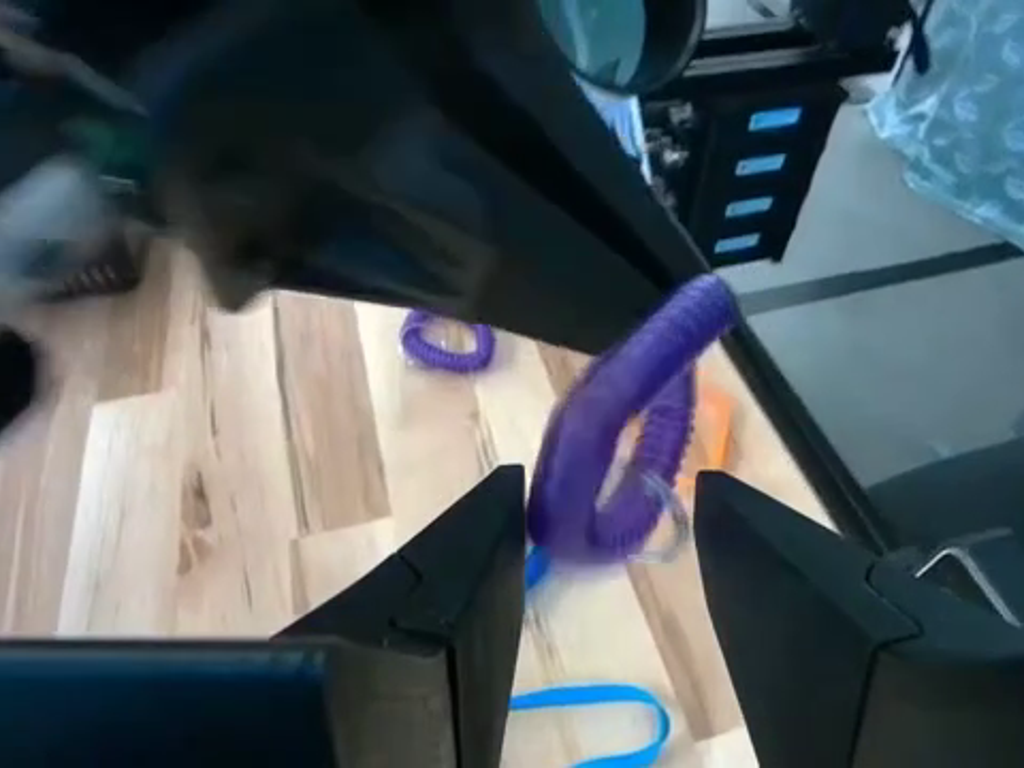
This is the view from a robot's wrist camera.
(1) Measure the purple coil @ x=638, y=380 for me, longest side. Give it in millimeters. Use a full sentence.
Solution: The longest measurement of the purple coil @ x=638, y=380 is around 39 millimeters.
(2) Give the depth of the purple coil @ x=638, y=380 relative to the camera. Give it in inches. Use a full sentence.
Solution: The distance from the camera to the purple coil @ x=638, y=380 is 3.6 inches.
